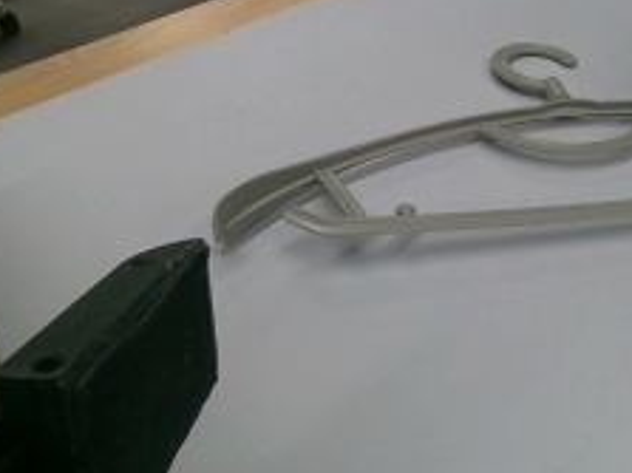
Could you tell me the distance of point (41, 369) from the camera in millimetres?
69

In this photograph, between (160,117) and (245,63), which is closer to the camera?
(160,117)

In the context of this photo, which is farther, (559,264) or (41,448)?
(559,264)

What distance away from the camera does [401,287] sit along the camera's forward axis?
0.952 ft

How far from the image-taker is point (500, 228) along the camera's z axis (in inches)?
12.22

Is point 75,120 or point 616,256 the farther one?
point 75,120

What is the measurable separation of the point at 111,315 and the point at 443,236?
0.823 feet

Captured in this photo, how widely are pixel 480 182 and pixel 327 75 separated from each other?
14.6cm

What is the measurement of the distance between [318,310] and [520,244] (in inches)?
4.20

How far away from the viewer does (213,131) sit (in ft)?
1.281

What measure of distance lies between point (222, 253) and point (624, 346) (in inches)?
7.71

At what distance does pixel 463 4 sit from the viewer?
48.3 cm

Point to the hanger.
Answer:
(593, 213)

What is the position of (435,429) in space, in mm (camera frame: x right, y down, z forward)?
(47, 76, 239)

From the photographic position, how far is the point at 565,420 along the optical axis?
23.4 centimetres

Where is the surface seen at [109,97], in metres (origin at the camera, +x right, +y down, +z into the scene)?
(-0.134, -0.092, 0.426)

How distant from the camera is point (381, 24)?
470 millimetres

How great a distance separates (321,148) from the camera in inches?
14.56
